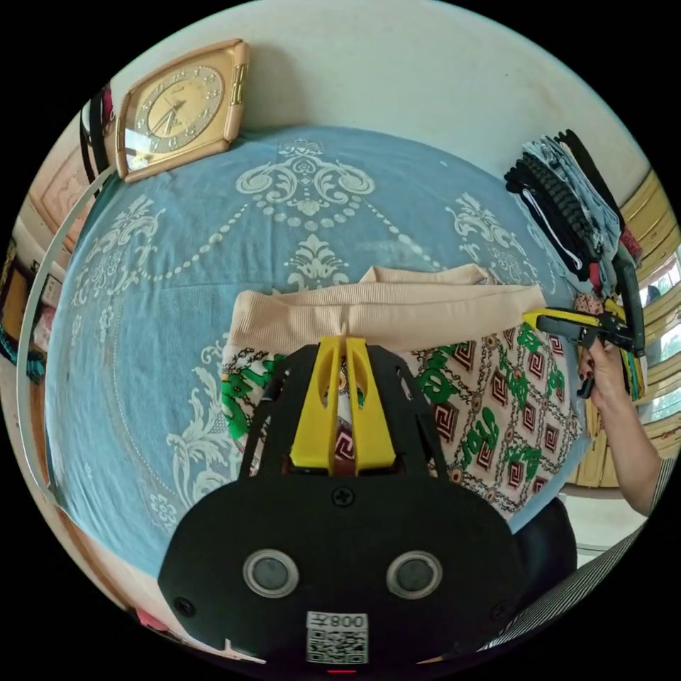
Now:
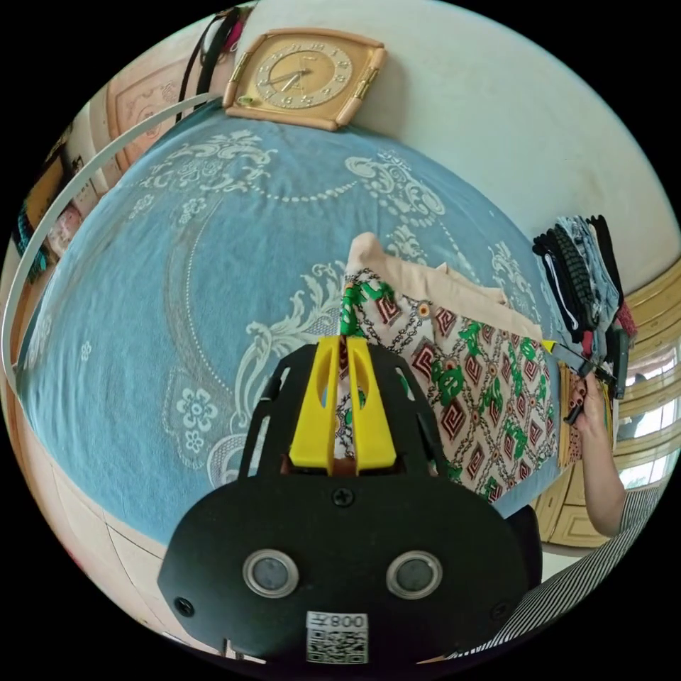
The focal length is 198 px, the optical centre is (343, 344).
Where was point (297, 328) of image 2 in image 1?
[203, 430]
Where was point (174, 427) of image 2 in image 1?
[157, 521]
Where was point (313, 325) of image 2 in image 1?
[215, 423]
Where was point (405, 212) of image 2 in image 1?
[313, 215]
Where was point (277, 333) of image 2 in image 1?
[188, 440]
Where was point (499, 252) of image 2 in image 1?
[463, 209]
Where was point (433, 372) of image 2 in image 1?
hidden
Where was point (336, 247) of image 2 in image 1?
[222, 315]
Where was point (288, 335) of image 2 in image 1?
[197, 439]
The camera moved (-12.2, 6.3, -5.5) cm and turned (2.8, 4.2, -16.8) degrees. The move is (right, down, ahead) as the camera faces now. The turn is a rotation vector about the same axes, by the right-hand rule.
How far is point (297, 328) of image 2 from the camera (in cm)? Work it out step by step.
In image 1: (203, 430)
Lens distortion: too large to triangulate
Depth by eye ≈ 19.4 cm
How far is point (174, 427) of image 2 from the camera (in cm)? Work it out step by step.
In image 1: (157, 521)
Lens distortion: too large to triangulate
Depth by eye ≈ 13.1 cm
